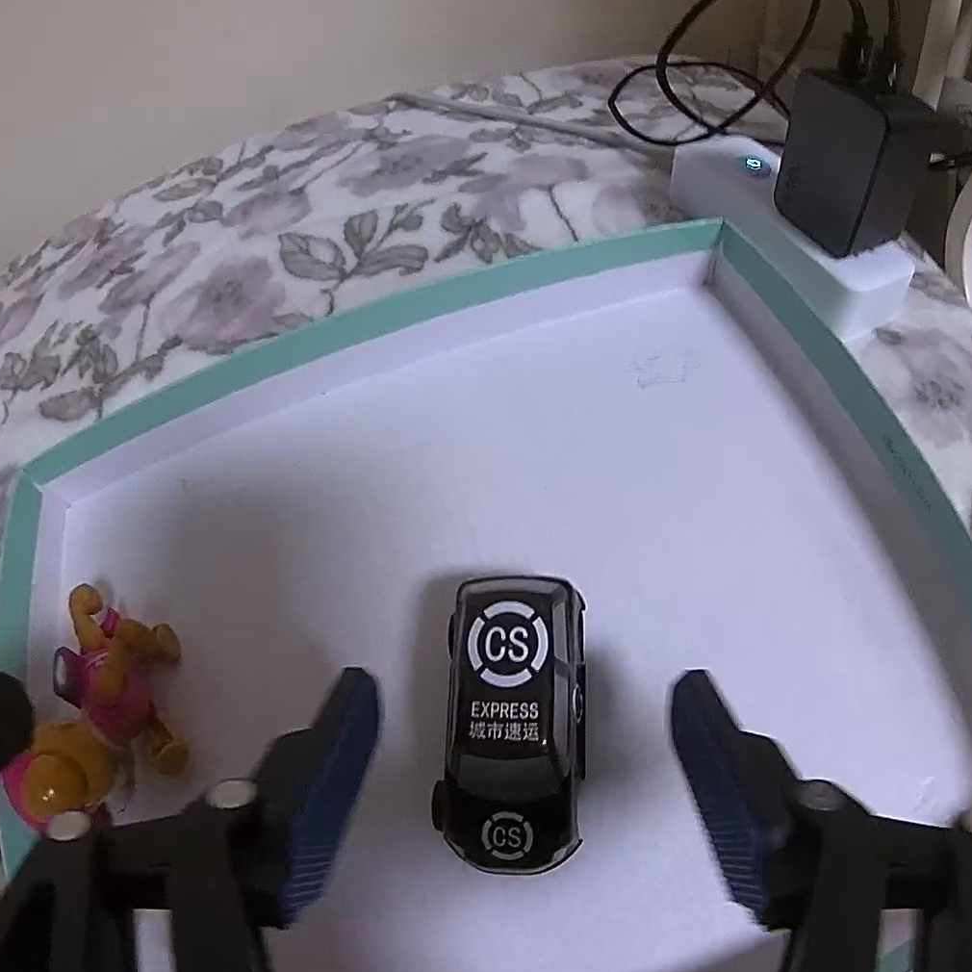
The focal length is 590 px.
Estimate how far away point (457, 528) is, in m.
0.173
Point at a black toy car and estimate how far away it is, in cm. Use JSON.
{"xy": [514, 736], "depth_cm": 11.8}
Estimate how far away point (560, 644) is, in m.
0.127
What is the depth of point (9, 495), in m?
0.205
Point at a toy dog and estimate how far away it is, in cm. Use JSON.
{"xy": [100, 717], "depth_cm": 12.8}
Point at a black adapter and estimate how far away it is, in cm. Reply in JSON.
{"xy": [846, 164], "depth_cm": 14.9}
